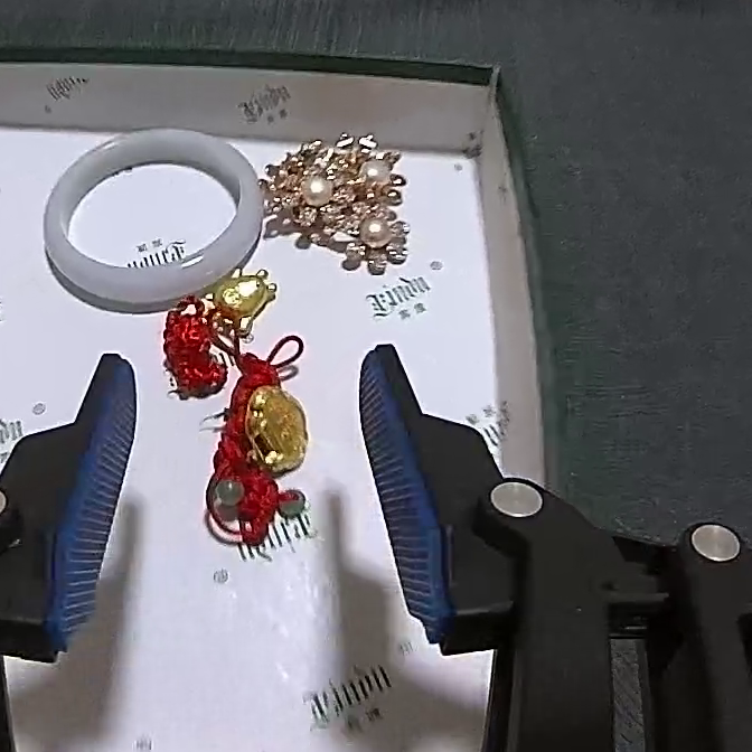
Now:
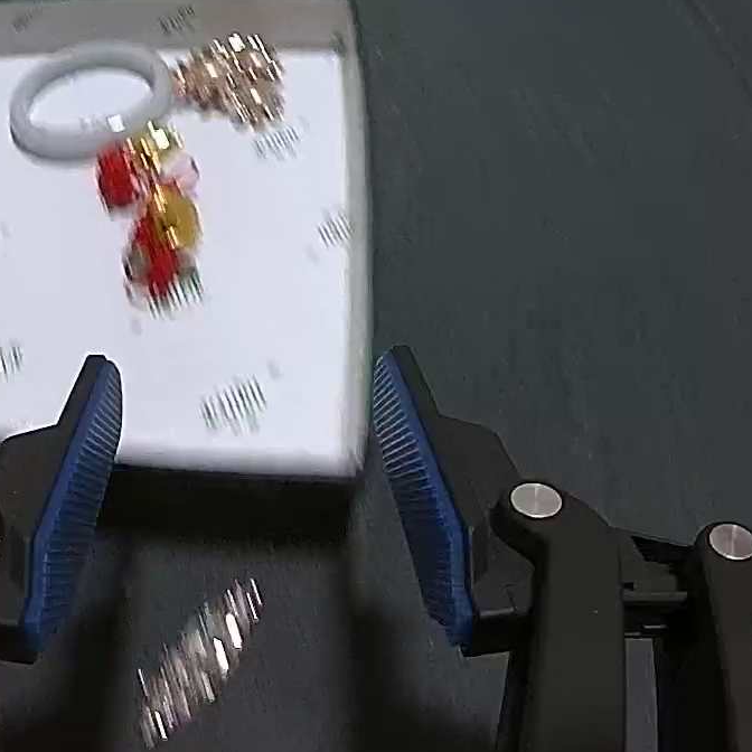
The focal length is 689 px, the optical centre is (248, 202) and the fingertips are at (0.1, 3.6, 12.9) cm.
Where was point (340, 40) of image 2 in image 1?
[477, 144]
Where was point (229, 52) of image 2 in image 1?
[336, 158]
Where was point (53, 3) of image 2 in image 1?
[103, 70]
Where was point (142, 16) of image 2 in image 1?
[220, 94]
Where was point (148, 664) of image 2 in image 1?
out of view
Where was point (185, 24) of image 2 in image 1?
[275, 109]
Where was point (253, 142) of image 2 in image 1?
[371, 295]
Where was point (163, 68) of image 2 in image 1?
[249, 176]
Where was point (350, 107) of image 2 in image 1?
[493, 227]
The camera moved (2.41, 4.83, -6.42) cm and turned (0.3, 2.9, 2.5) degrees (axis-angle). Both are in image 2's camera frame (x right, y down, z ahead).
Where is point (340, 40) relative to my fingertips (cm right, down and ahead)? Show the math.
In image 1: (477, 144)
Lens distortion: small
Without the rotation = (477, 144) rotated by (-0.3, -2.9, -2.5) degrees = (436, 139)
Shift in y = 139 - 40 = 99 px
Pixels from centre = 139 - 202 = -63 px
Depth = (focal length * move down - pixels from centre * move ahead) / shift = (689 * 4.83 - (-63) * (-6.42)) / 99 = (3327.87 - 404.46) / 99 = 2923.41 / 99 = 29.5 cm
Right of the camera: about 4.1 cm
Down from the camera: about -7.1 cm
Offset = (right, down, depth) - fingertips = (4.1, -7.1, 29.5) - (0.1, 3.6, 12.9) = (4.0, -10.7, 16.6) cm
Between the fingers? no
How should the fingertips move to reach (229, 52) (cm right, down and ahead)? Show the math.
In image 1: (336, 158)
Lens distortion: small
Without the rotation = (336, 158) rotated by (-0.3, -2.9, -2.5) degrees = (299, 159)
Shift in y = 159 - 52 = 107 px
Pixels from centre = 159 - 202 = -43 px
Depth = (focal length * move down - pixels from centre * move ahead) / shift = (689 * 4.83 - (-43) * (-6.42)) / 107 = (3327.87 - 276.06) / 107 = 3051.81 / 107 = 28.5 cm
Right of the camera = (x - centre x) * depth / focal length = (229 - 248) * 28.5 / 689 = -0.8 cm
Down from the camera = (y - centre y) * depth / focal length = (52 - 202) * 28.5 / 689 = -6.2 cm
Offset = (right, down, depth) - fingertips = (-0.8, -6.2, 28.5) - (0.1, 3.6, 12.9) = (-0.9, -9.8, 15.6) cm
Between the fingers? no
